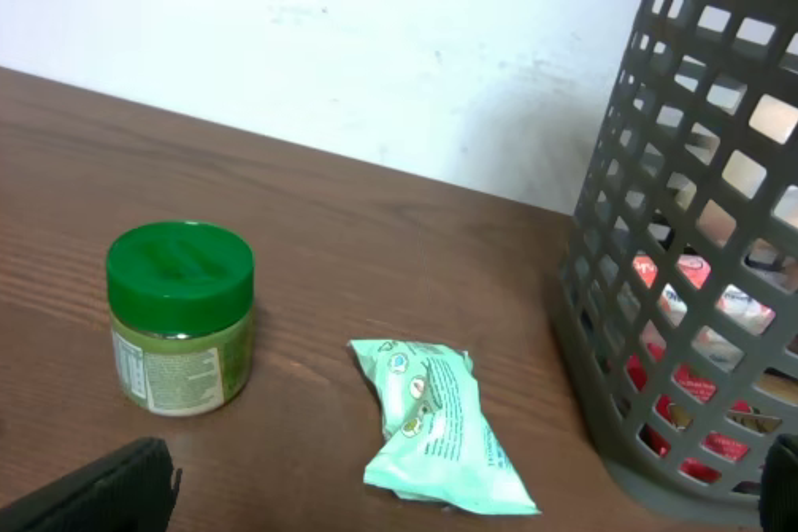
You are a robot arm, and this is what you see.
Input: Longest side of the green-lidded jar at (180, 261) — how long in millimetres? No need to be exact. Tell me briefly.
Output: The longest measurement of the green-lidded jar at (180, 261) is around 99mm.
